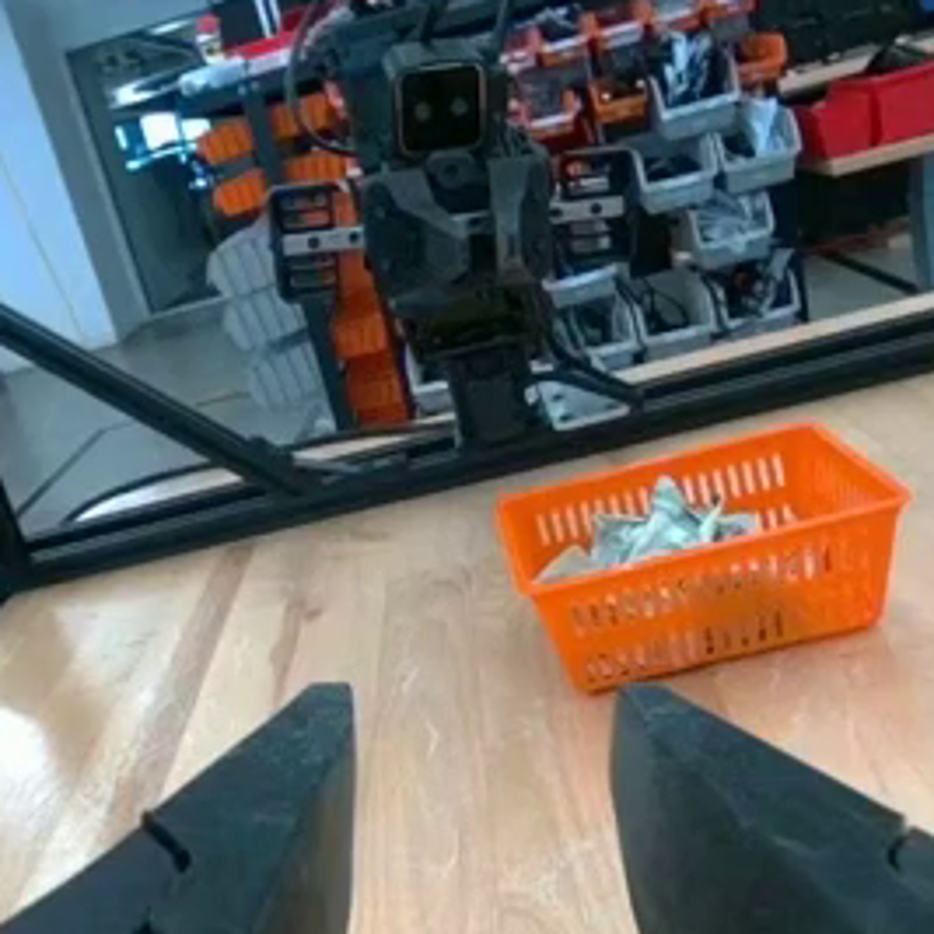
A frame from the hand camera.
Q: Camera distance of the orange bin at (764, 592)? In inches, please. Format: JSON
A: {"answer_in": 17.2}
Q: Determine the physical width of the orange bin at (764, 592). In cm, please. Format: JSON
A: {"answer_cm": 14.2}
